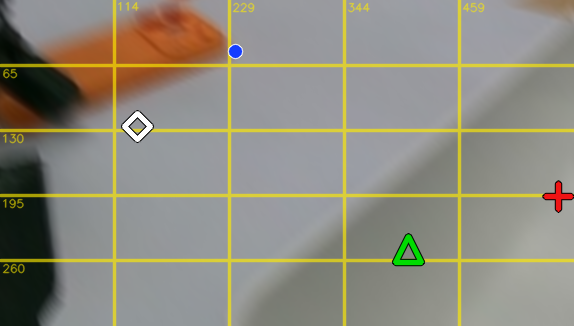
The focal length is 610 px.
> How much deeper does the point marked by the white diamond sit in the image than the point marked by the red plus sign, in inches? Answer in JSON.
{"estimate_in": 3.2}
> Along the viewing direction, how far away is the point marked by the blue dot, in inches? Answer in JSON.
{"estimate_in": 16.0}
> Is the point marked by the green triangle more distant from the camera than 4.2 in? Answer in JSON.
{"estimate": true}
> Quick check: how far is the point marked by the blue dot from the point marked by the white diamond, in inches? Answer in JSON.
{"estimate_in": 3.8}
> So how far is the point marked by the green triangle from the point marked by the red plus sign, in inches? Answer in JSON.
{"estimate_in": 4.9}
